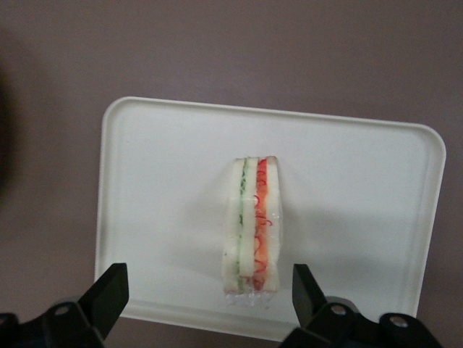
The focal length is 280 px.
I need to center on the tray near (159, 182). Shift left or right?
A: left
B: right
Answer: A: left
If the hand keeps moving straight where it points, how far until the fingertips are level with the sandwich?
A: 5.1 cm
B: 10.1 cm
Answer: B: 10.1 cm
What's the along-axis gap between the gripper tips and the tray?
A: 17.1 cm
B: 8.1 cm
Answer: A: 17.1 cm
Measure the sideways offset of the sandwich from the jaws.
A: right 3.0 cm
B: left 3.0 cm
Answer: A: right 3.0 cm
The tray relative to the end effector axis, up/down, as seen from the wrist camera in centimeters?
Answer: up 1.9 cm
